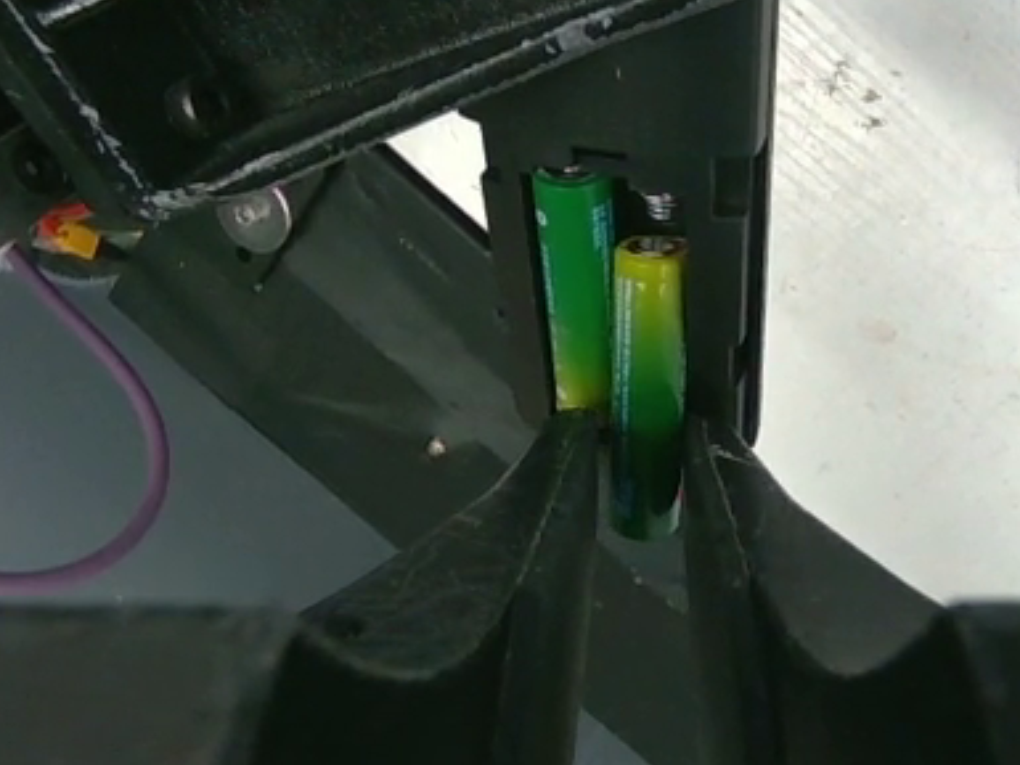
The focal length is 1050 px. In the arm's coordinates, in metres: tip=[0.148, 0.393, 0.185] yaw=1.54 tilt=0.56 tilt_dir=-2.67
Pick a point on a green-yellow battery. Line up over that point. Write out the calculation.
Green-yellow battery: at (647, 411)
Spot straight below the gripper: (636, 426)
Gap right in the image ≈ 0.004 m
Gap up in the image ≈ 0.007 m
Image right, in the arm's axes = (cos(yaw), sin(yaw)) = (cos(1.54), sin(1.54)) = (0.031, 1.000)
Image up, in the arm's axes = (-sin(yaw), cos(yaw)) = (-1.000, 0.031)
Move = gap right × image right + gap up × image up = 0.004 × (0.031, 1.000) + 0.007 × (-1.000, 0.031) = (-0.007, 0.004) m
Target = tip + move = (0.148, 0.393) + (-0.007, 0.004) = (0.141, 0.397) m
Distance to move = √((-0.007)² + 0.004²) = 0.008 m
Lined up before moving (within 0.02 m)? 0.008 < 0.02, so yes
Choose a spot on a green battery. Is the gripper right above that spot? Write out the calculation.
Green battery: at (570, 199)
Spot straight below the gripper: (636, 426)
Gap right in the image ≈ -0.005 m
Gap up in the image ≈ 0.037 m
Image right, in the arm's axes = (cos(yaw), sin(yaw)) = (cos(1.54), sin(1.54)) = (0.031, 1.000)
Image up, in the arm's axes = (-sin(yaw), cos(yaw)) = (-1.000, 0.031)
Move = gap right × image right + gap up × image up = -0.005 × (0.031, 1.000) + 0.037 × (-1.000, 0.031) = (-0.037, -0.004) m
Target = tip + move = (0.148, 0.393) + (-0.037, -0.004) = (0.111, 0.389) m
Distance to move = √((-0.037)² + (-0.004)²) = 0.037 m
Lined up (within 0.02 m)? 0.037 ≥ 0.02, so no
